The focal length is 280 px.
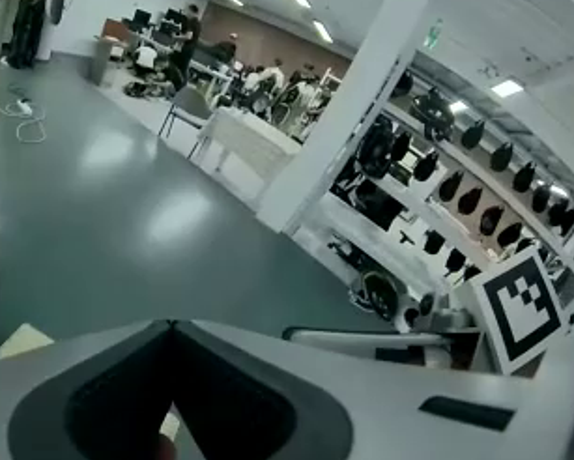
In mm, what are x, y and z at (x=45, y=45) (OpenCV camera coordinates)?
(-2673, -2176, 2016)

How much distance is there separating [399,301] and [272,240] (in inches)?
41.33

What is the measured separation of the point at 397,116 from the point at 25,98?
9.221ft

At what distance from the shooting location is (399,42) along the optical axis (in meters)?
1.54

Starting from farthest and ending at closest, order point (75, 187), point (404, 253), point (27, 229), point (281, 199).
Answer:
point (404, 253) → point (281, 199) → point (75, 187) → point (27, 229)

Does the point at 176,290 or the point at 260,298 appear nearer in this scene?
the point at 176,290

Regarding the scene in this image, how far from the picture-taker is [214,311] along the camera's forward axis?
4.019 ft

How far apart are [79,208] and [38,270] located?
0.44m

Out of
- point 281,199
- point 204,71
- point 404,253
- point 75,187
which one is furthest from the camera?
point 204,71

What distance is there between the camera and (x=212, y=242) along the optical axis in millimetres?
1586

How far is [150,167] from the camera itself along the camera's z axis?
71.39 inches

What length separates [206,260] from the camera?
1442mm

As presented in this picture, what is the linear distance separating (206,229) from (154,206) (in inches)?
13.56

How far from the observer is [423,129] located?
1.70 meters

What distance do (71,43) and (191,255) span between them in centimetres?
389.4

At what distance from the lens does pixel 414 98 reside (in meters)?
1.84

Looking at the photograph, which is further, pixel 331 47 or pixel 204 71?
pixel 331 47

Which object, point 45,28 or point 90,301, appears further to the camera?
point 45,28

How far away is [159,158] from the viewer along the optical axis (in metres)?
1.99

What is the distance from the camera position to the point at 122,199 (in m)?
1.37

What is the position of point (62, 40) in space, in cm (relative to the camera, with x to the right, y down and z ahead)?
(-290.4, -264.0, 246.7)

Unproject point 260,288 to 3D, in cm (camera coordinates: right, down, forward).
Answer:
(-13.1, 31.6, 154.2)

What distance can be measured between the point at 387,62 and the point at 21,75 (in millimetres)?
3213
